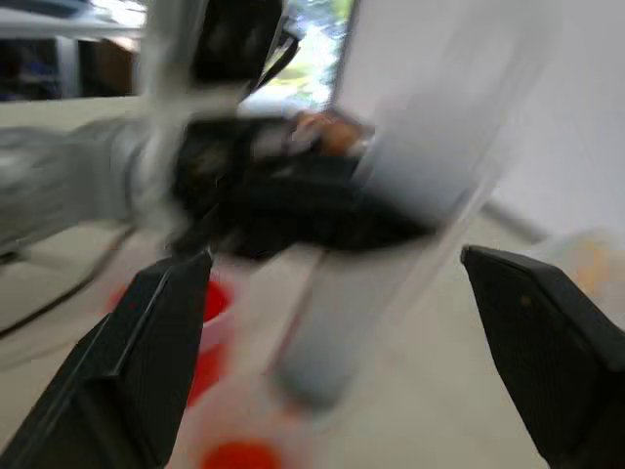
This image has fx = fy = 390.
the surface at (166,303) camera range = 7.2 cm
distance camera to the surface at (153,268) = 8.0 cm
the surface at (153,268) ↔ the surface at (238,100) distance = 9.4 cm
the surface at (22,187) distance from lens = 17.9 cm
the surface at (339,288) observed depth = 12.2 cm
the surface at (88,146) depth estimate = 18.3 cm
closer one (the surface at (102,156), the surface at (238,100)) = the surface at (238,100)
